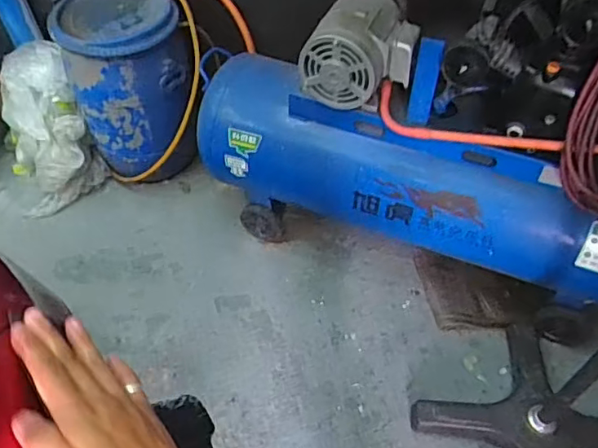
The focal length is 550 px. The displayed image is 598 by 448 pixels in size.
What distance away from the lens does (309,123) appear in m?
1.557

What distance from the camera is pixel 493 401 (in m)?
1.462

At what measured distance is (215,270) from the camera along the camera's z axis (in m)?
1.776

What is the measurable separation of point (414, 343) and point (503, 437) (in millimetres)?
367

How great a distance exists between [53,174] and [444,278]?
136.2 cm

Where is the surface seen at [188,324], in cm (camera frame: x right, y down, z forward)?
(-32.9, 30.0, 163.2)

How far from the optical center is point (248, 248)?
6.028 feet

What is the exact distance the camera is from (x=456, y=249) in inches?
60.20

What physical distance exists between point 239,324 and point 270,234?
34.2cm

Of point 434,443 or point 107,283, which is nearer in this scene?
point 434,443

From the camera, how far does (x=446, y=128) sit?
144.0cm

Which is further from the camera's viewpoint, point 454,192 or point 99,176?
point 99,176

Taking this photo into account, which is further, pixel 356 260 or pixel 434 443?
pixel 356 260

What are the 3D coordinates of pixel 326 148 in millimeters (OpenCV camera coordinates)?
(77, -207, 1551)

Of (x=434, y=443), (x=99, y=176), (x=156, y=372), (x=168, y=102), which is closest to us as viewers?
(x=434, y=443)

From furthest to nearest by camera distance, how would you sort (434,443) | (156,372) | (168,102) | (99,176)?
(99,176), (168,102), (156,372), (434,443)

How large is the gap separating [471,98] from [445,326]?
0.684m

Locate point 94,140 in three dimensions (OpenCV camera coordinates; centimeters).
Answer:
(-71.1, -28.8, 197.0)

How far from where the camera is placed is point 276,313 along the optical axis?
1677mm

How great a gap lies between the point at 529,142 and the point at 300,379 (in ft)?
2.822

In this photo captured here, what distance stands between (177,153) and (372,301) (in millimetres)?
845

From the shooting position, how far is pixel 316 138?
156.2 centimetres

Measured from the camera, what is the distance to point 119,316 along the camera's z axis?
64.63 inches
